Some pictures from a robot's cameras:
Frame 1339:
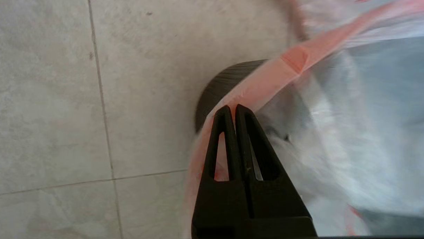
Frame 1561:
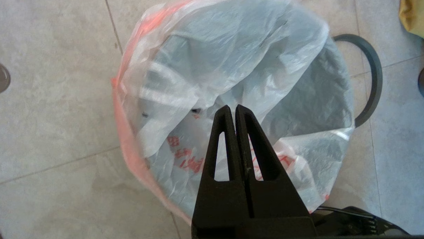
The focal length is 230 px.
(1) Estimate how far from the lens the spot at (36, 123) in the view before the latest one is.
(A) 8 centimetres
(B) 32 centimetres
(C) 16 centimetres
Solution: B
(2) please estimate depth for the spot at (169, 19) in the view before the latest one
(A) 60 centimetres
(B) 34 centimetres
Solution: B
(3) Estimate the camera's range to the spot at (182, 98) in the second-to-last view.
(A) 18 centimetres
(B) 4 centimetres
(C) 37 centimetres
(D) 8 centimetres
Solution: C
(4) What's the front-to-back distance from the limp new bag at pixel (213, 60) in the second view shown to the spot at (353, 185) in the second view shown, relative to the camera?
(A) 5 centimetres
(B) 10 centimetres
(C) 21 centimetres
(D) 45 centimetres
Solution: D
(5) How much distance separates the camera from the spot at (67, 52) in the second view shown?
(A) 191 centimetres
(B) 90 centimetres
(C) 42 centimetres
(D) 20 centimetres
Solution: C
